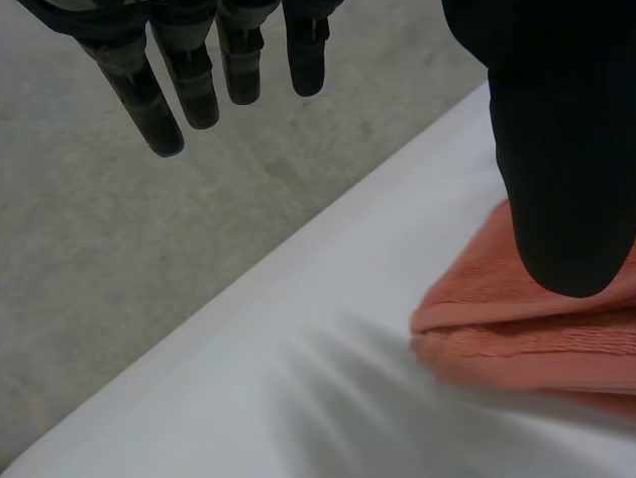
The spot at column 206, row 181 has a depth from the camera of 25.0 inches.
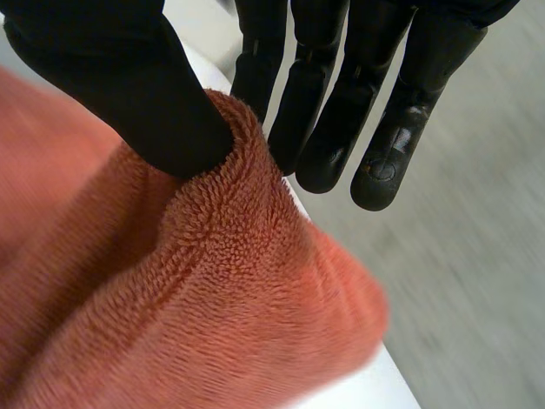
The spot at column 503, row 80 has a depth from the camera of 22.3 inches.
